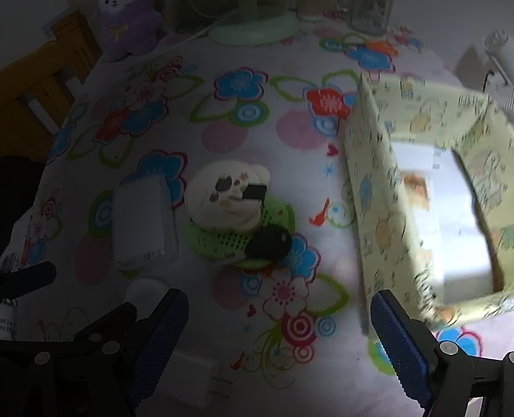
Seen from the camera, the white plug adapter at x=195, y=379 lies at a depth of 164 mm.
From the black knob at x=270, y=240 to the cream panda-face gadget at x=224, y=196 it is 59 mm.
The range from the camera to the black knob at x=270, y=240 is 220 mm.
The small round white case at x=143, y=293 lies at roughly 211 mm from the camera.
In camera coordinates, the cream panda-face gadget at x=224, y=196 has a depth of 240 mm.
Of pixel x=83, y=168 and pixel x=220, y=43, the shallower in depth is pixel x=83, y=168.
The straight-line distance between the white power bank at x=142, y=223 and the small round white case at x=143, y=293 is 62 mm.
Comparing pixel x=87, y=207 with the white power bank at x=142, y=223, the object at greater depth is pixel x=87, y=207.
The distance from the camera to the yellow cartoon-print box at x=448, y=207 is 222 mm.
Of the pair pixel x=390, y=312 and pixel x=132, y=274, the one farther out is pixel x=132, y=274.
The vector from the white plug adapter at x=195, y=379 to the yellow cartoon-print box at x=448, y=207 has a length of 284 mm.
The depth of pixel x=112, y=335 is 121 mm.
